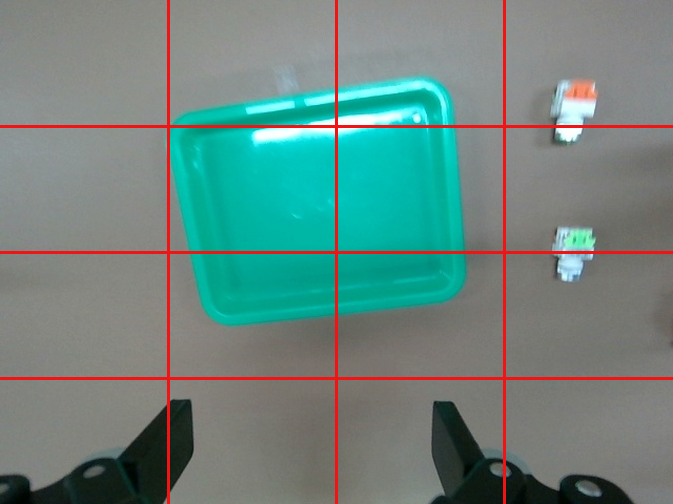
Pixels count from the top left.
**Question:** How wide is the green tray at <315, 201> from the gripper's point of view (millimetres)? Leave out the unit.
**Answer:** 330

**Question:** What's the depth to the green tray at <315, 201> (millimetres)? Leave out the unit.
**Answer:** 508

